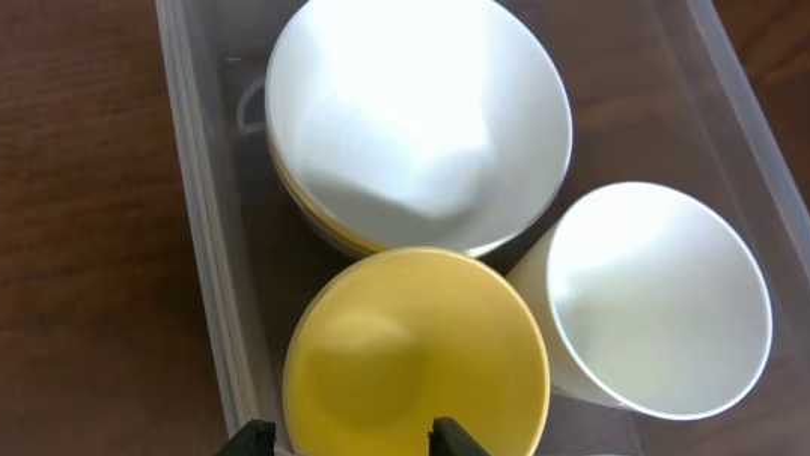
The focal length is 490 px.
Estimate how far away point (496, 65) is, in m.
0.208
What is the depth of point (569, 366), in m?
0.154
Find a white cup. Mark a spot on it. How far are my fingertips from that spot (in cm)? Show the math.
Where the fingertips would meet: pixel (335, 444), depth ~ 9.5 cm
White cup: pixel (636, 280), depth ~ 19.7 cm
Forward = object depth - fingertip depth = 19.7 - 9.5 = 10.2 cm
Right of the fingertips ~ 12.1 cm
Down from the fingertips ~ -3.0 cm
Total distance = sqrt(forward**2 + right**2 + down**2) = sqrt(10.2**2 + 12.1**2 + (-3.0)**2) = 16.1 cm
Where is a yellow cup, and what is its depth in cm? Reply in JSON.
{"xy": [416, 303], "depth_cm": 15.7}
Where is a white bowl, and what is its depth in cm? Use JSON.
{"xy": [419, 118], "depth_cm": 23.2}
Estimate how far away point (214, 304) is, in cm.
22.0
